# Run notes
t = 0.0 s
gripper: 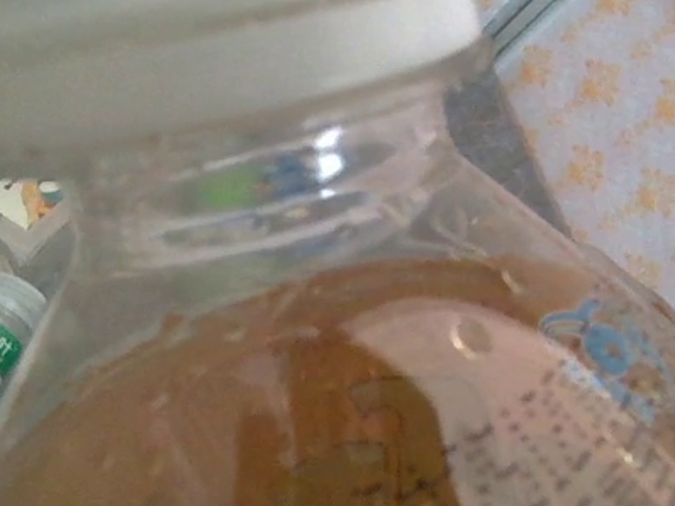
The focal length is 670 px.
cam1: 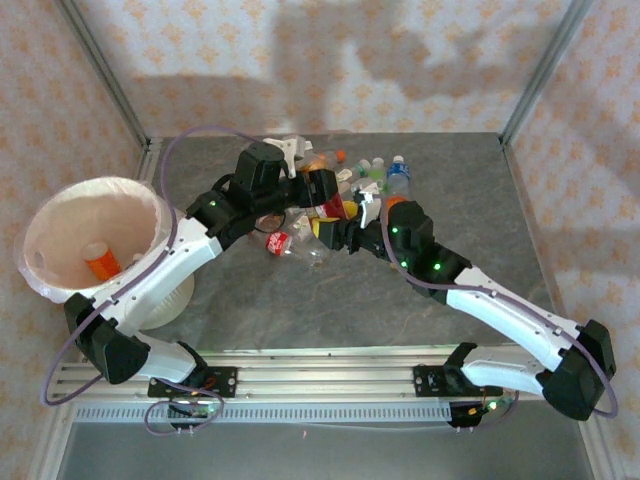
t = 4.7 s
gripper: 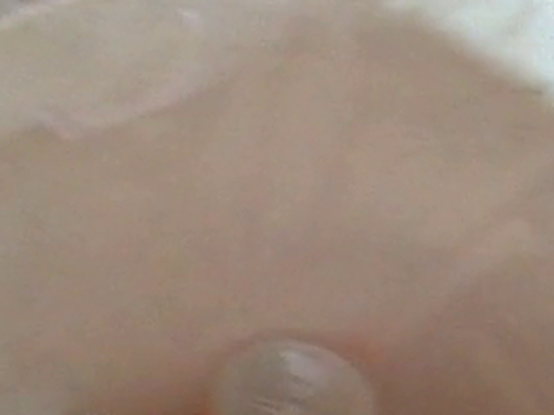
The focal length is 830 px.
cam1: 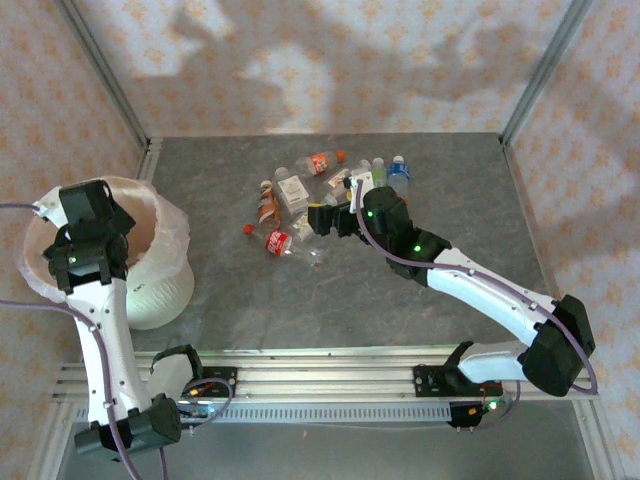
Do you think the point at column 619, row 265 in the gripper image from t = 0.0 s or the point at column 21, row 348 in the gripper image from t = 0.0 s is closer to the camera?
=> point at column 21, row 348 in the gripper image from t = 0.0 s
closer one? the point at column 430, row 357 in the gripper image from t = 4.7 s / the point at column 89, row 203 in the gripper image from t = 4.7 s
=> point at column 89, row 203 in the gripper image from t = 4.7 s
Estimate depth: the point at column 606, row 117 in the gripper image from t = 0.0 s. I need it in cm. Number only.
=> 72.4
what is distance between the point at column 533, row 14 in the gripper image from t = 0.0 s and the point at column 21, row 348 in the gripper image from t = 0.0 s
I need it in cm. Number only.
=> 65.7
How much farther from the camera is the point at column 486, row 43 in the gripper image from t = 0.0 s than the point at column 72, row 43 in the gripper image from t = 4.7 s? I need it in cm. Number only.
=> 65.1
